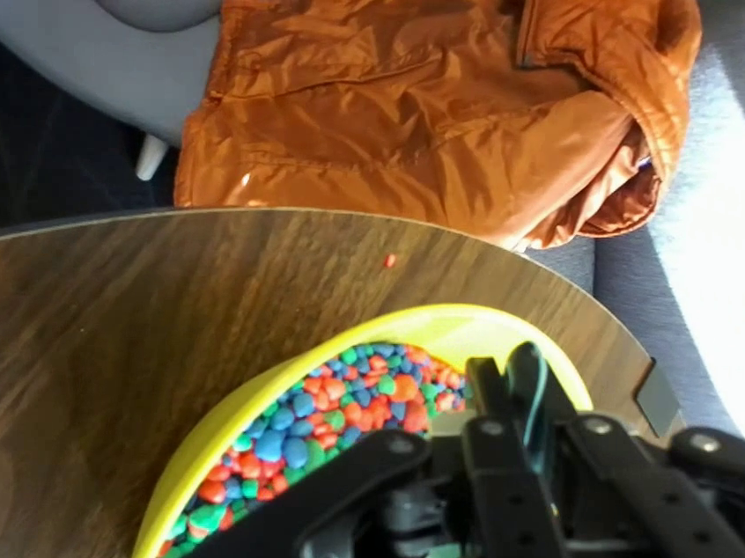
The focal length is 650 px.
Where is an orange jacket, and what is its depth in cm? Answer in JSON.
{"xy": [426, 132], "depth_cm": 68.3}
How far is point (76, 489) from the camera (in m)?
0.181
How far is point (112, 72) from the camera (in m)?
0.721
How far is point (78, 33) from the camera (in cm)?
70.9
